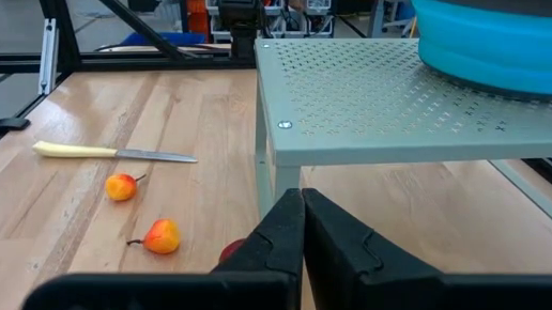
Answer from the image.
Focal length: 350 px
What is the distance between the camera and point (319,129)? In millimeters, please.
220 millimeters.

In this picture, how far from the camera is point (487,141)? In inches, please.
8.4 inches.

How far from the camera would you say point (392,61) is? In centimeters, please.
33.8 centimeters.

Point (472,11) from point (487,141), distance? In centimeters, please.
9.2 centimeters.

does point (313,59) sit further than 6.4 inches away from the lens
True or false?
True.

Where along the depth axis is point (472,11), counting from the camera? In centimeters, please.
23.3 centimeters.

